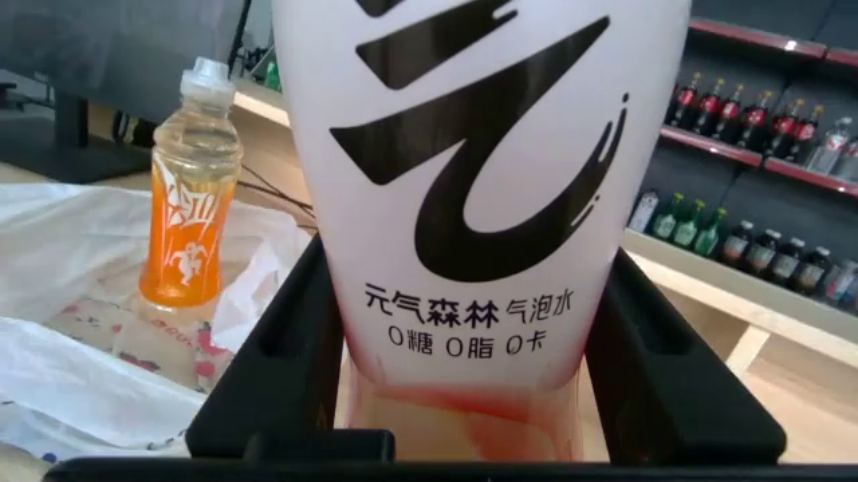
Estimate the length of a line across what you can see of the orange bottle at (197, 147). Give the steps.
Physical span: about 21.5 cm
Opposite edges: (181, 307), (206, 59)
Span in the image = sqrt((206 - 181)^2 + (307 - 59)^2) = 249 px
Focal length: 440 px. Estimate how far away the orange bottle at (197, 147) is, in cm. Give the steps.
Depth = focal length * physical span / span in the image = 440 * 21.5 / 249 = 38.0 cm
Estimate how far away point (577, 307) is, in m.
0.08
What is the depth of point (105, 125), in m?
0.74
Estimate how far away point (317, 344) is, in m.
0.08
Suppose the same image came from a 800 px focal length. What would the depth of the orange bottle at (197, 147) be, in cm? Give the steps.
Depth = focal length * physical span / span in the image = 800 * 21.5 / 249 = 69.1 cm
